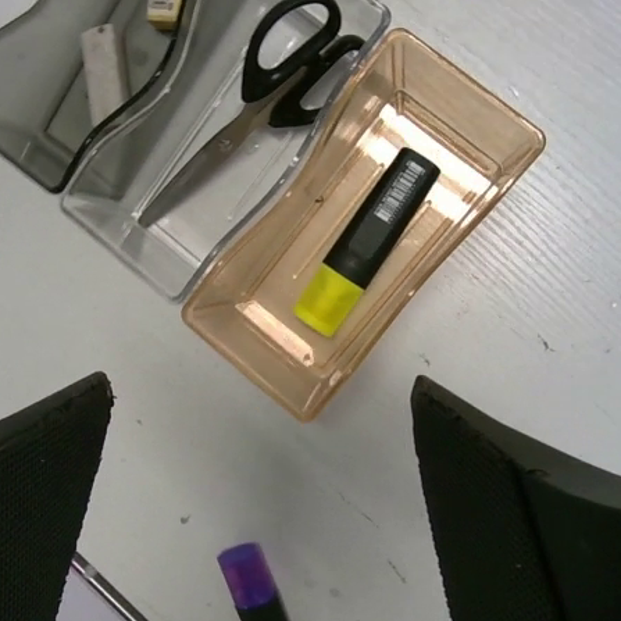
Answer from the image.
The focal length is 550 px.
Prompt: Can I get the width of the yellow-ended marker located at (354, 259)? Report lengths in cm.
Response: 2.5 centimeters.

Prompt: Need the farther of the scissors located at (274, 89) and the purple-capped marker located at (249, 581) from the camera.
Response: The purple-capped marker.

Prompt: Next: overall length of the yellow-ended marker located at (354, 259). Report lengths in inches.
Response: 4.1 inches.

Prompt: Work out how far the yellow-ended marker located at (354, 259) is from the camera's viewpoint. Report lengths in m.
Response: 0.283 meters.

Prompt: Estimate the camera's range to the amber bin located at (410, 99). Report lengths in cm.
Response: 28.7 centimeters.

